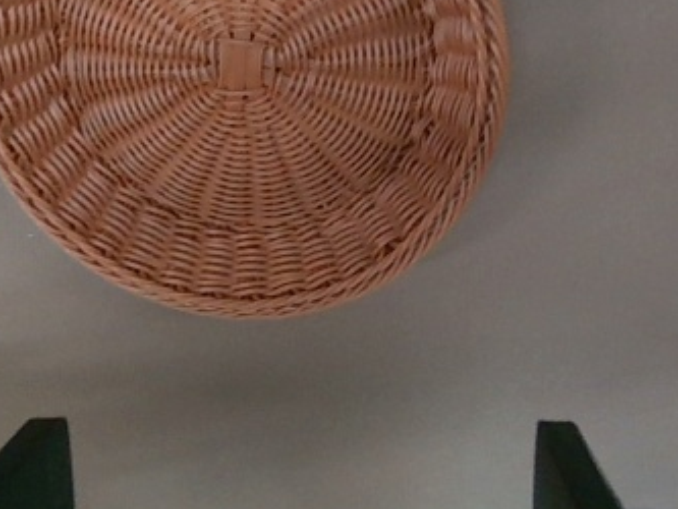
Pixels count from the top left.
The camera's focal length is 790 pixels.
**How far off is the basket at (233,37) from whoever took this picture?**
Roughly 17.8 inches

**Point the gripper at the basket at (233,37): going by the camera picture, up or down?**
Up

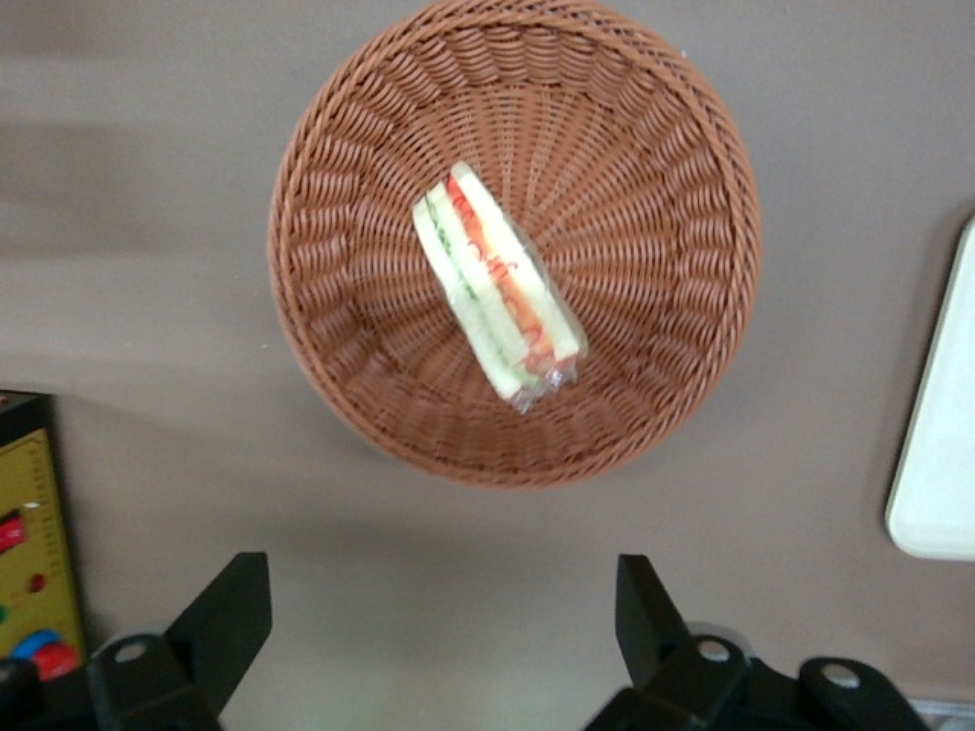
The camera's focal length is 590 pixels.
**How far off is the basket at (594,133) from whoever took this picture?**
Roughly 14.3 inches

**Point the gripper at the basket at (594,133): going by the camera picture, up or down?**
Up

